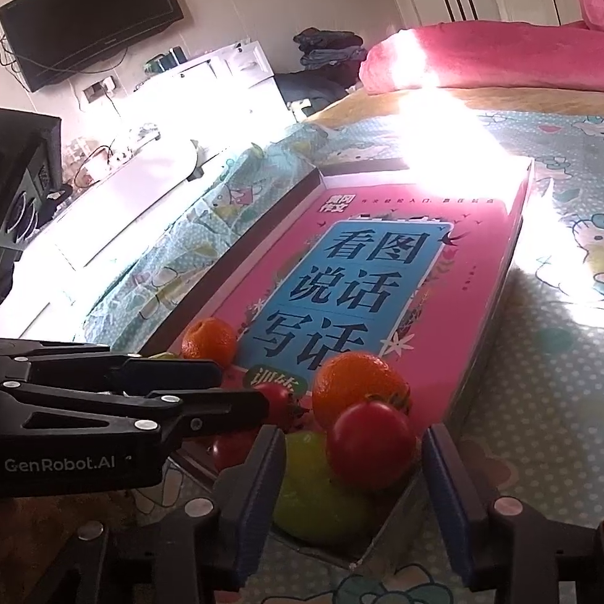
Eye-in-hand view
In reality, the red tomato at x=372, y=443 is 2.9 cm wide.
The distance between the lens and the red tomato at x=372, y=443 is 12.0 cm.
